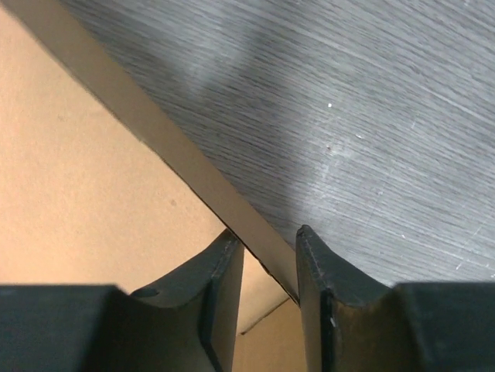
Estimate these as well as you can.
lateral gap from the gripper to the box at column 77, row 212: left by 10.1 centimeters
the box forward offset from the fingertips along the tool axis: 2.2 centimeters
